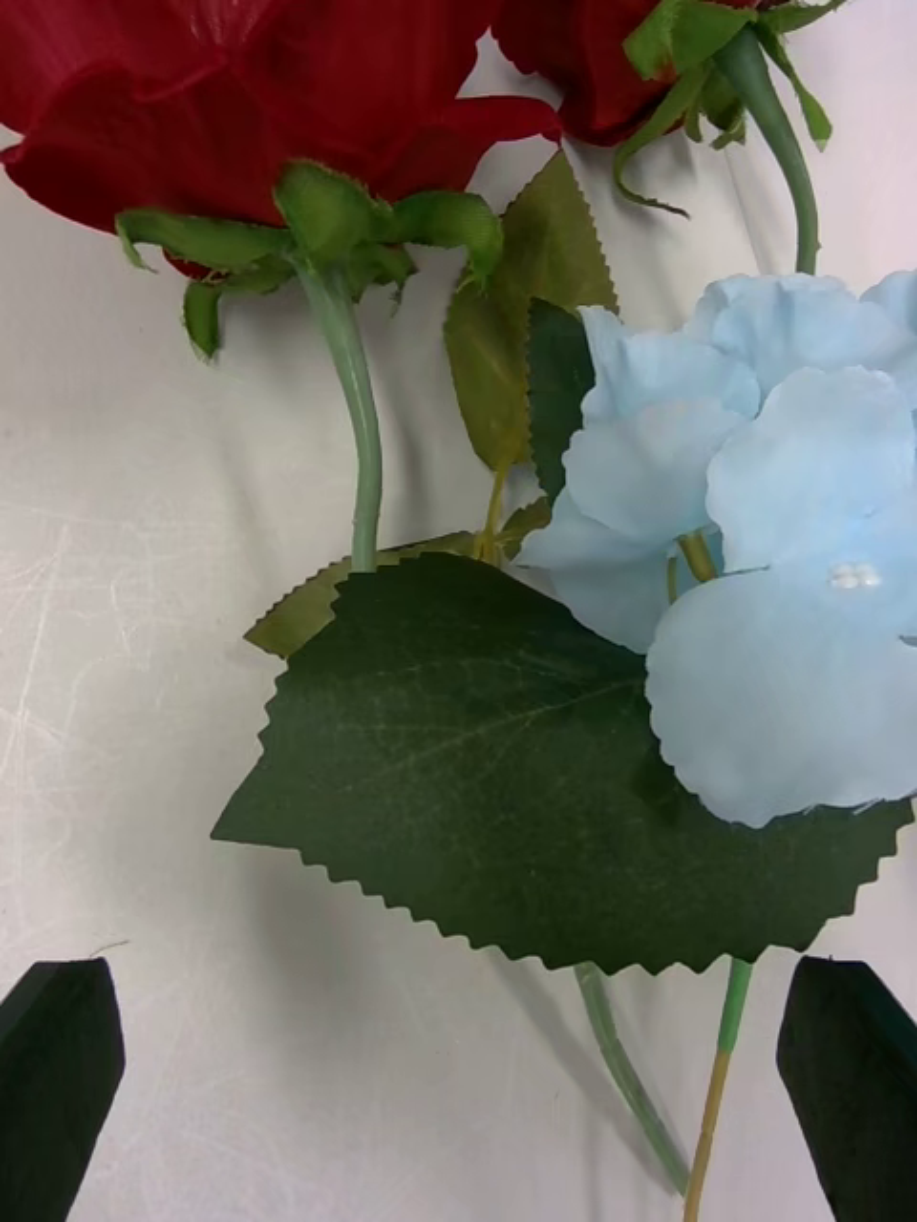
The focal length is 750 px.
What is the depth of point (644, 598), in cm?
12.7
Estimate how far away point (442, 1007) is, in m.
0.18
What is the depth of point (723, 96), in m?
0.17
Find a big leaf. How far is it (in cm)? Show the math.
Pixel: (556, 766)
Opposite edges: (282, 674), (849, 913)
Size in the image = sqrt((849 - 282)^2 + (913 - 674)^2) = 615 px
Real size: about 8.5 cm
Distance from the camera = focal length * real size / size in the image = 750 * 8.5 / 615 = 10.4 cm
